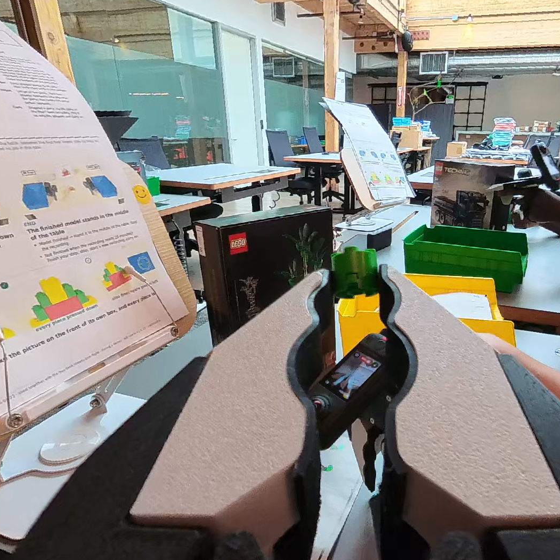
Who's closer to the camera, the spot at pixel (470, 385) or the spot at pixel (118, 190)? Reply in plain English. Of the spot at pixel (470, 385) and the spot at pixel (118, 190), nearest the camera position is the spot at pixel (470, 385).
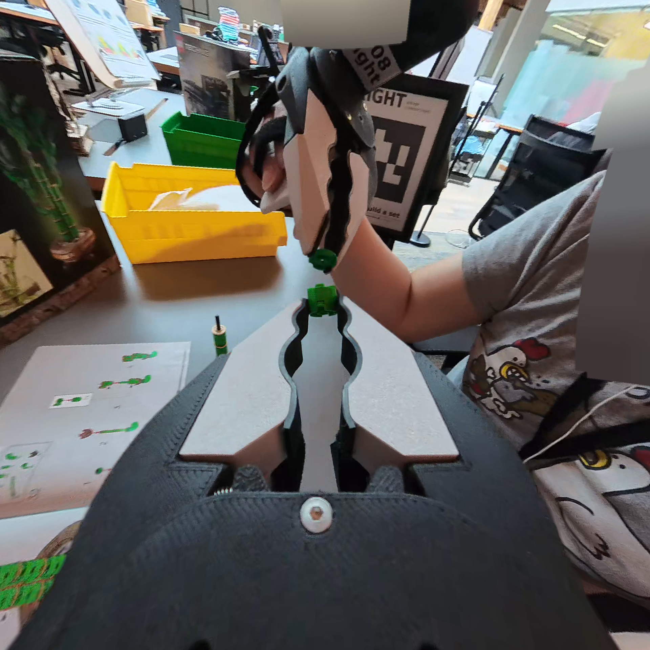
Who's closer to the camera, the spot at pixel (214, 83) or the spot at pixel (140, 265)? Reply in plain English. Of the spot at pixel (214, 83) and the spot at pixel (140, 265), nearest the camera position is the spot at pixel (140, 265).
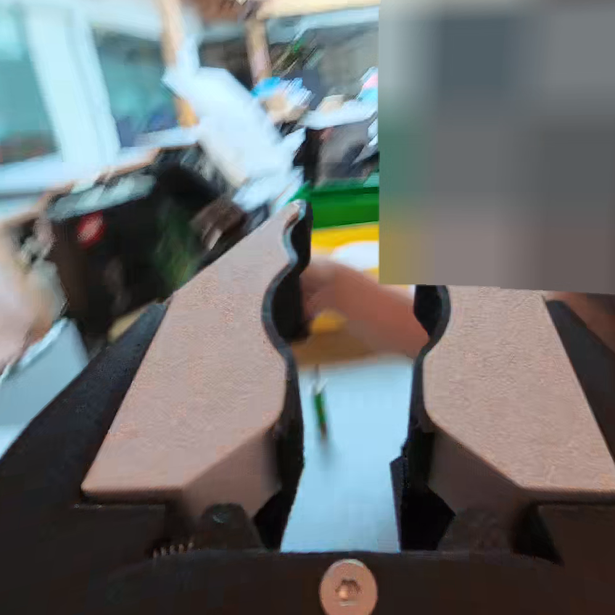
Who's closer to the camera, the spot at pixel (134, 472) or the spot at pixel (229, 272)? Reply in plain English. Of the spot at pixel (134, 472) and the spot at pixel (229, 272), nearest the camera position is the spot at pixel (134, 472).
